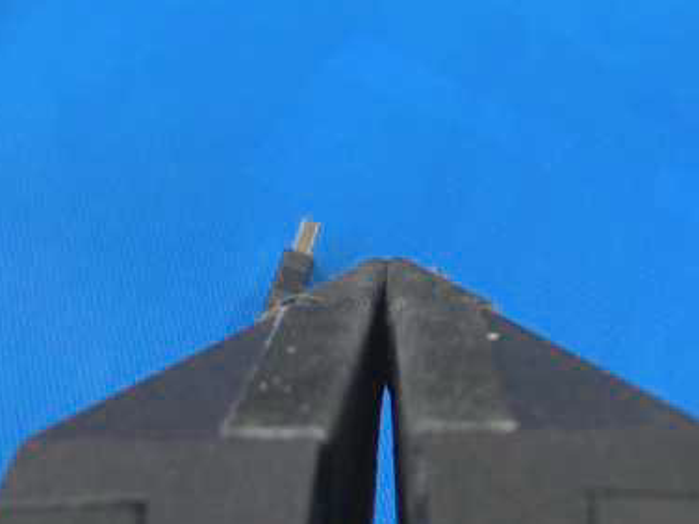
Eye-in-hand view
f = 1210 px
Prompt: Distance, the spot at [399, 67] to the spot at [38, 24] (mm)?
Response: 101 mm

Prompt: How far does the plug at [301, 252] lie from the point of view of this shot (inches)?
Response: 11.3 in

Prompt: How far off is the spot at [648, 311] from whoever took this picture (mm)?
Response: 308 mm

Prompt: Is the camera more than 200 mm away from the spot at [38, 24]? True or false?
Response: true

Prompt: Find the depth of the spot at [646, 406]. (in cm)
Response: 9.9 cm

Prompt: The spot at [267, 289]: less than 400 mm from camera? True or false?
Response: true

